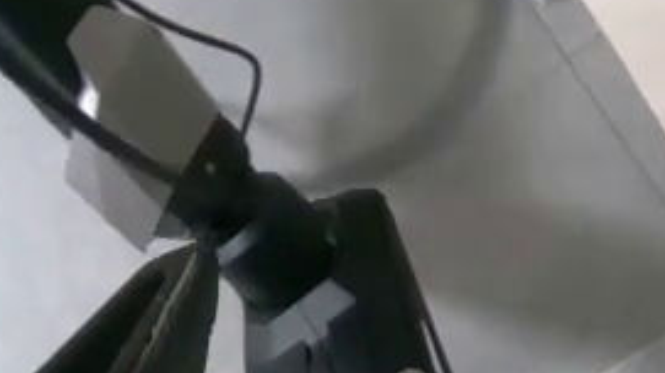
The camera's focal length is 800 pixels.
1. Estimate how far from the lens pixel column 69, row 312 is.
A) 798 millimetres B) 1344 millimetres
A)
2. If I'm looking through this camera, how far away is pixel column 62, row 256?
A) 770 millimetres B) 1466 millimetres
A)
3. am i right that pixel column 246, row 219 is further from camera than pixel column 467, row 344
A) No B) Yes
A)
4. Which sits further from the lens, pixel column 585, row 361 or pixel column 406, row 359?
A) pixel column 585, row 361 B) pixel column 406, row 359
A)
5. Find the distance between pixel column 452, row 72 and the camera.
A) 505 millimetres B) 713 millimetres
B)
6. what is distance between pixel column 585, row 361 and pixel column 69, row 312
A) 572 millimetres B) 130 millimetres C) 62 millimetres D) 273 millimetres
A)
